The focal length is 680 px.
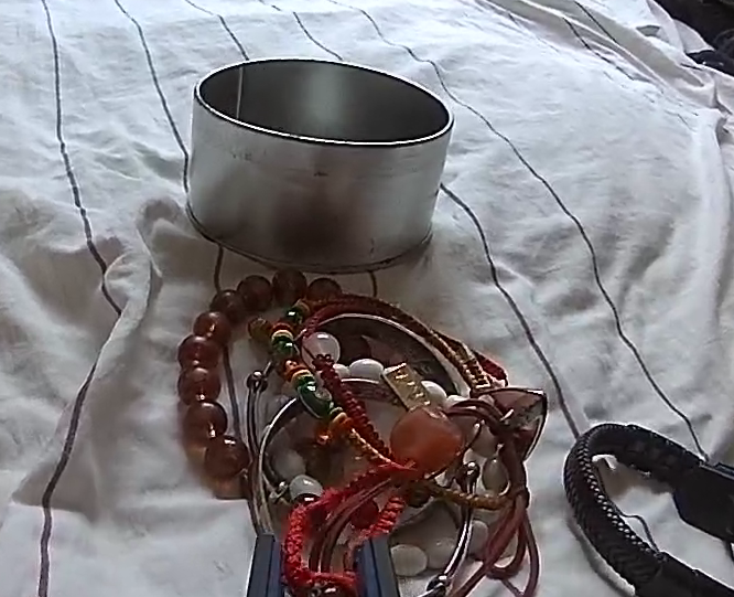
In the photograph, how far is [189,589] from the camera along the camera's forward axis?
0.136 metres

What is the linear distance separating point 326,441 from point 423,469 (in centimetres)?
2.7

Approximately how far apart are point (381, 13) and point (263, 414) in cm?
40.1

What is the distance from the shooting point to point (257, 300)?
21.6 centimetres

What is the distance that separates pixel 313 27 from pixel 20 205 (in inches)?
11.16

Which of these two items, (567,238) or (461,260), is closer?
(461,260)

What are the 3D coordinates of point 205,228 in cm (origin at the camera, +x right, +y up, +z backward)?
(-5.8, 2.6, -24.2)

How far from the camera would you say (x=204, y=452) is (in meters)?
0.172

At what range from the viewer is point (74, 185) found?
0.231 metres

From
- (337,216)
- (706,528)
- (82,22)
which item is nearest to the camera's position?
(706,528)

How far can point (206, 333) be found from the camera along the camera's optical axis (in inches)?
7.84

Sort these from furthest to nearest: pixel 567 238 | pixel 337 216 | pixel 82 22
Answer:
pixel 82 22
pixel 567 238
pixel 337 216

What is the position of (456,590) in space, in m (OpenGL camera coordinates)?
(0.021, -0.065, -0.143)

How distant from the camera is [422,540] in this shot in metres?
0.156

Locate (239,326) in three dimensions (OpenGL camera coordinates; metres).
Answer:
(-0.040, -0.008, -0.210)

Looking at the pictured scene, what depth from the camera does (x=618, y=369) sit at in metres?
0.244

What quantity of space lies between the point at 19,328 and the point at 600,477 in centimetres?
17.7

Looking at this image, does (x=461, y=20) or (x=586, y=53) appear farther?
(x=586, y=53)

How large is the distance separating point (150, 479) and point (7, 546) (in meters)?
0.044

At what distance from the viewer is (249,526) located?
6.12 inches

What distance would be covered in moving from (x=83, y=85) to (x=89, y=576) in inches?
10.42

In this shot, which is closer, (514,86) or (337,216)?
(337,216)

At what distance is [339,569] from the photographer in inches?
5.45
